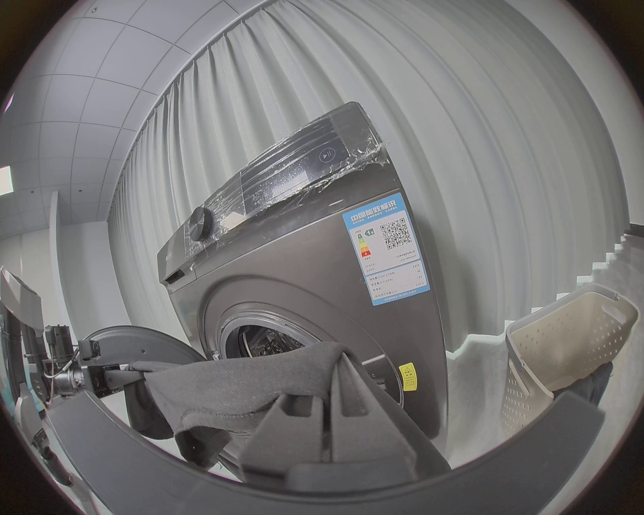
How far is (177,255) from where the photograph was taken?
31.2 centimetres

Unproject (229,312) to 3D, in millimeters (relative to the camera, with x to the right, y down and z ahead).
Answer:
(-179, 107, 301)

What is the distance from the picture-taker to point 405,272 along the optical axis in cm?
17.6

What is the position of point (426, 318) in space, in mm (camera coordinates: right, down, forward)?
(120, 71, 176)

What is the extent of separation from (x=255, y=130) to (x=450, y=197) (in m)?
1.013

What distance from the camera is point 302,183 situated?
18.7 centimetres

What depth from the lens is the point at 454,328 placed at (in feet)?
2.063

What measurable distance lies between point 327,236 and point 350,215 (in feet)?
0.117

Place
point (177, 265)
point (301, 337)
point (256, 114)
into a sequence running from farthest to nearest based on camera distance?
point (256, 114) > point (177, 265) > point (301, 337)

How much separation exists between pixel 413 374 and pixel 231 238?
32.5cm

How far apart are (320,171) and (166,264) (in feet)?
1.426

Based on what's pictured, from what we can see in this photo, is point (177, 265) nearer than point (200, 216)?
No

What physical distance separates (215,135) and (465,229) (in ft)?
4.968

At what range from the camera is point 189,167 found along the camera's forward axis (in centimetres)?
94.1

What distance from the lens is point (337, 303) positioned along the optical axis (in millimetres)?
211

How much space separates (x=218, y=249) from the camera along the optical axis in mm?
262

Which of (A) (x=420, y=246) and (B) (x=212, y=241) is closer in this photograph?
(A) (x=420, y=246)

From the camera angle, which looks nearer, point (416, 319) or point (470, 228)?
point (416, 319)

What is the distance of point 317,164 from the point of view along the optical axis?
0.180 meters

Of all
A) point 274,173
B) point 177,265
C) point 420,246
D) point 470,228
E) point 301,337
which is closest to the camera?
point 420,246

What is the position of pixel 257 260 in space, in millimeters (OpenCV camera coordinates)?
(-91, 4, 238)

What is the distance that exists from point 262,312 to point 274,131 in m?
0.933

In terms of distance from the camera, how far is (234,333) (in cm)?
33.3
